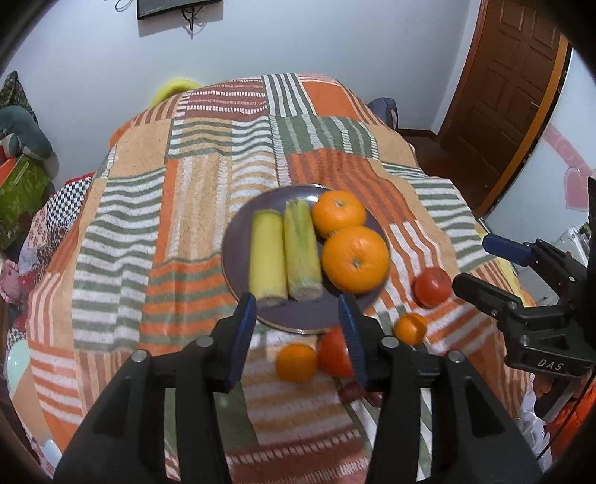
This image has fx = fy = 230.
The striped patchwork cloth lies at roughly 21.9 cm from the camera.
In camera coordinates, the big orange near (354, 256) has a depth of 20.5 cm.
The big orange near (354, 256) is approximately 6.5 cm in width.
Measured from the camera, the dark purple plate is 21.8 cm away.
